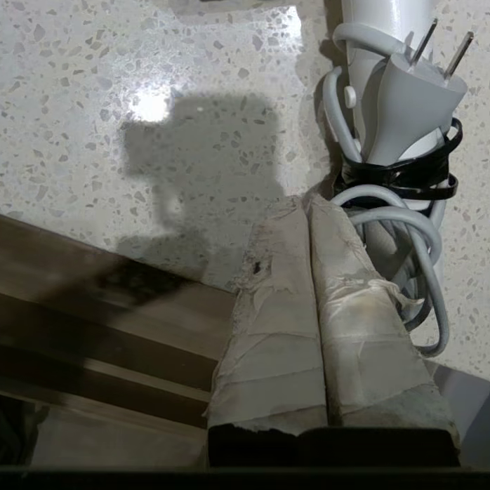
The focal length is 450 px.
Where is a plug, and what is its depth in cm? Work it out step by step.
Pixel: (422, 88)
Endpoints: (380, 84), (455, 108)
Apparent size = sqrt((455 - 380)^2 + (108 - 84)^2) = 79 px
Physical size ≈ 3.1 cm
Distance = focal length * physical size / apparent size = 450 * 3.1 / 79 = 17.7 cm
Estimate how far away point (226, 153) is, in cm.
22.4
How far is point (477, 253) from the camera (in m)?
0.251
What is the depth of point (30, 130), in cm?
20.3
